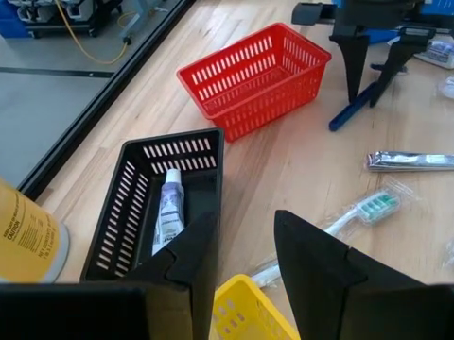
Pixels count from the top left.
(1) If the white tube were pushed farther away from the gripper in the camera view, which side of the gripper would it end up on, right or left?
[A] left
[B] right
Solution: A
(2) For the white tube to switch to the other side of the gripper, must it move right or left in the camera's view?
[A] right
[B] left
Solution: A
